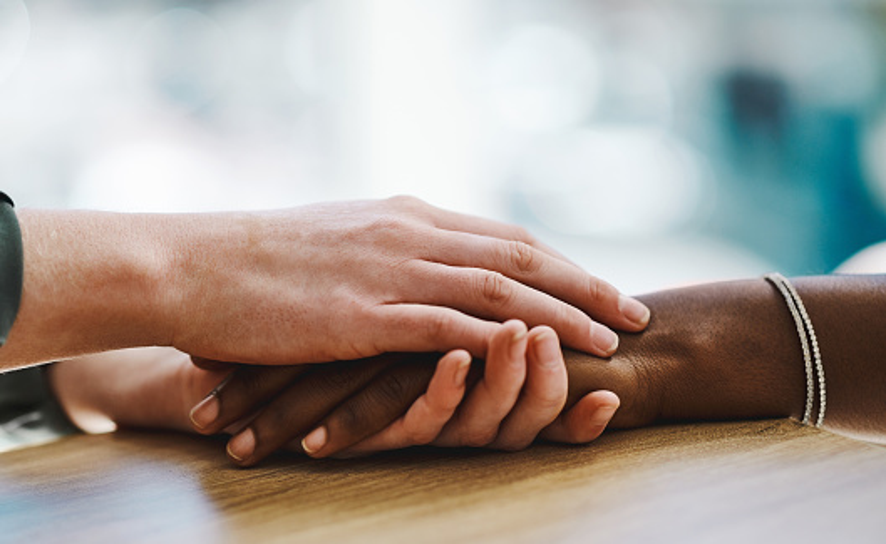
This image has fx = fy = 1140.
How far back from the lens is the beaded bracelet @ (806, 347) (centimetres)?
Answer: 43.6
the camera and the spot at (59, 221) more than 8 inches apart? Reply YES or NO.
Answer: YES
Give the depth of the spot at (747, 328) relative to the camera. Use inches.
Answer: 17.3
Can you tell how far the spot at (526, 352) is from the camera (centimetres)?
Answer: 39.3
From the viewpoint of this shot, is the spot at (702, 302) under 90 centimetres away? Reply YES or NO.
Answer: YES
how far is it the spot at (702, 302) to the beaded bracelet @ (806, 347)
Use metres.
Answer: 0.043
